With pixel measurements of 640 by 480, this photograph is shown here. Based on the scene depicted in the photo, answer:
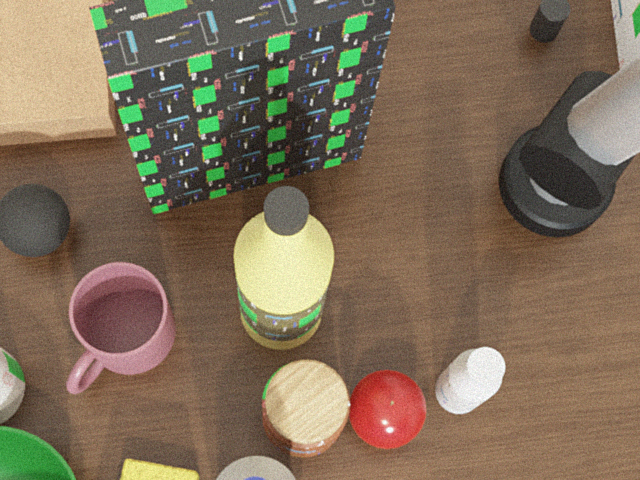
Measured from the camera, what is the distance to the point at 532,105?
1.059 metres

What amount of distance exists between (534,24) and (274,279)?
0.452 meters

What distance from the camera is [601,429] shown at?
969mm

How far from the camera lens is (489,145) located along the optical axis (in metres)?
1.044

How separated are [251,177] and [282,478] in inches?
12.25

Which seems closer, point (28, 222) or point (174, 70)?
point (174, 70)

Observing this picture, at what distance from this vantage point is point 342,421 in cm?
85.4

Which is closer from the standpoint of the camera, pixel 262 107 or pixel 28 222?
pixel 262 107

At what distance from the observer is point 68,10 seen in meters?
1.008

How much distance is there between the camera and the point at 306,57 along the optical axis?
2.568 feet

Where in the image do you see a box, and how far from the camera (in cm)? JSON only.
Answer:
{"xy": [240, 88], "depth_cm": 80.0}

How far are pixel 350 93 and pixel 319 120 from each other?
0.048 meters

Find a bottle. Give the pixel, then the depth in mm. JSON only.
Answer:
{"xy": [283, 271], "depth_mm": 769}

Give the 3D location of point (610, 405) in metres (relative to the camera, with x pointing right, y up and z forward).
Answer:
(0.267, -0.152, 0.976)

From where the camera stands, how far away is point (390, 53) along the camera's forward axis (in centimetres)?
106.8

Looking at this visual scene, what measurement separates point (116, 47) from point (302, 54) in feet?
0.445

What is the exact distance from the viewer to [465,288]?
39.43 inches

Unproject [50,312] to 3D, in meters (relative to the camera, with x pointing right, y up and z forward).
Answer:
(-0.248, -0.067, 0.976)

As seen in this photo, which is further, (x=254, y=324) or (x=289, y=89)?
(x=254, y=324)
